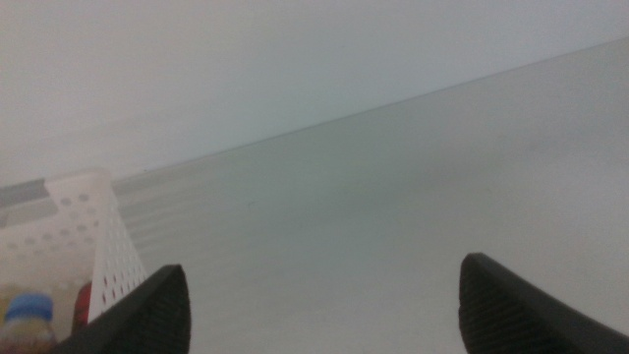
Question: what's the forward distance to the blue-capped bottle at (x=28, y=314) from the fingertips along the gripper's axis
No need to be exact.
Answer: 18 cm

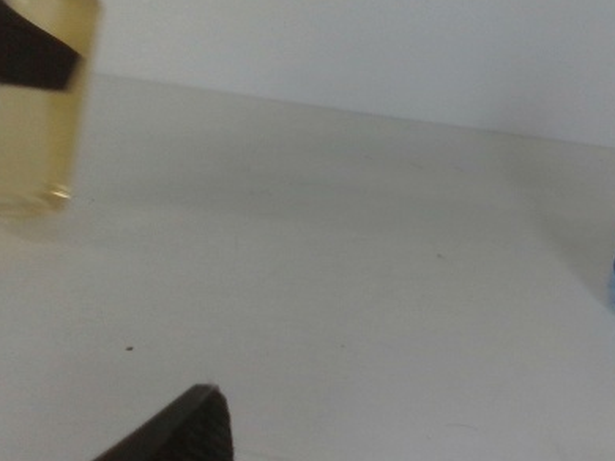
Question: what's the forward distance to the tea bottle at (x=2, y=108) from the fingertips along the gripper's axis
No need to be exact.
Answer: 24 cm

